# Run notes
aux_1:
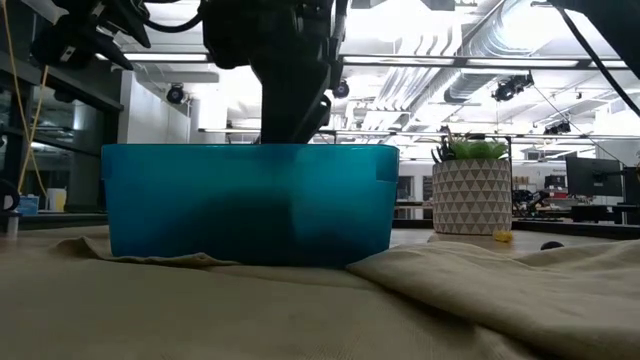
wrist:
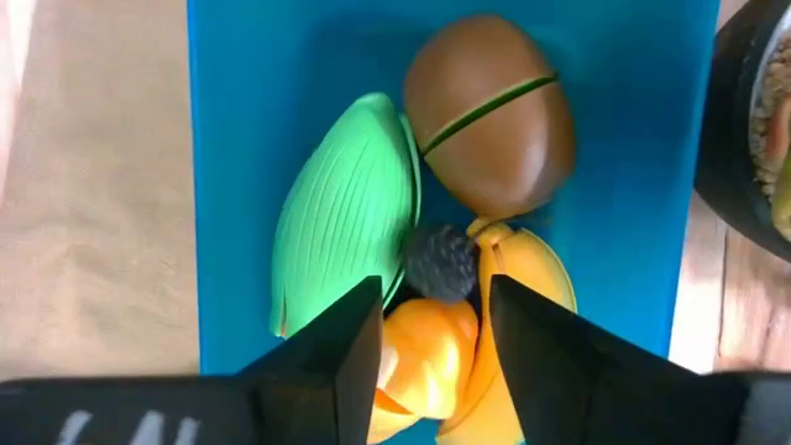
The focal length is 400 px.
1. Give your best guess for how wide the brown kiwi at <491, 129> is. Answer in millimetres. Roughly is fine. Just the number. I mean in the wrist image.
47
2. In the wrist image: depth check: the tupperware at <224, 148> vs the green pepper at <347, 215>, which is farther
tupperware
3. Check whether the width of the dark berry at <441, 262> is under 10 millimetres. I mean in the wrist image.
No
